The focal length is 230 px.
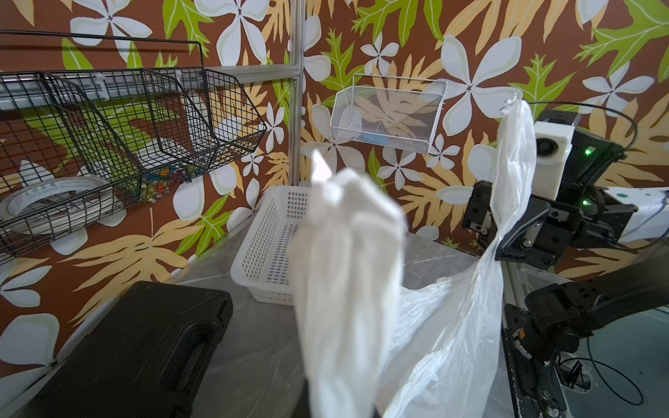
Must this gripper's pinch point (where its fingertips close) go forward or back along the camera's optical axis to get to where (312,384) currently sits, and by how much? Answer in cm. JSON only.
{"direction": "back", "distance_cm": 3.1}

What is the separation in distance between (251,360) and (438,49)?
75.9 cm

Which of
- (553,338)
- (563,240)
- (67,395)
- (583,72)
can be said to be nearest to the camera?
(563,240)

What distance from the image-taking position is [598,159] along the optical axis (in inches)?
10.26

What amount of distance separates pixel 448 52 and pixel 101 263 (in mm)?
838

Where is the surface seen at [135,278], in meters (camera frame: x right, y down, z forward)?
(-0.406, 0.139, 0.482)

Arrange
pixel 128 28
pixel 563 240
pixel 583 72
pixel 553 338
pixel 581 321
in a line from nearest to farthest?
1. pixel 563 240
2. pixel 128 28
3. pixel 581 321
4. pixel 553 338
5. pixel 583 72

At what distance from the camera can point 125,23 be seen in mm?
346

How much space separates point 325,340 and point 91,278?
53.7 cm

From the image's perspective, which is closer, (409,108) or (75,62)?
(75,62)

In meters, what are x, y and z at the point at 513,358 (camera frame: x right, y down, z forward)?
(0.371, 0.292, 0.479)

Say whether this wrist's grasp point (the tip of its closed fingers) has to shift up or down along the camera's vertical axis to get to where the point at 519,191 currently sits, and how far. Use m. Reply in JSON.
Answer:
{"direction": "up", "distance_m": 0.060}

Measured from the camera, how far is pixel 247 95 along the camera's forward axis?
2.007 feet

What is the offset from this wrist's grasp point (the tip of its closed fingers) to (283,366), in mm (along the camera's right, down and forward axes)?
(-89, 221, 330)

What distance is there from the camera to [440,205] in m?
0.754

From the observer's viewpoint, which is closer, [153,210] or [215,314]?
[215,314]

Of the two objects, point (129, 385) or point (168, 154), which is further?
point (168, 154)

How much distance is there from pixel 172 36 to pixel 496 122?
71.8cm

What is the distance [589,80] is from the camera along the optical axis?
0.487 metres

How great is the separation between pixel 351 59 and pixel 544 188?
600mm

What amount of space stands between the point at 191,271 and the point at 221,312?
19.7 cm

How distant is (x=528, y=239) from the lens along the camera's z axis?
0.729 feet

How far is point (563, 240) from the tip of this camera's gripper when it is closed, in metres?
0.280

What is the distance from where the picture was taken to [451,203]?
0.733 meters

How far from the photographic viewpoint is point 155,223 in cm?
48.8

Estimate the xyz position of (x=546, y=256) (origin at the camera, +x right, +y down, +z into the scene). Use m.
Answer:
(0.226, 0.050, 0.247)

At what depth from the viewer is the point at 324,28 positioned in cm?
67.5
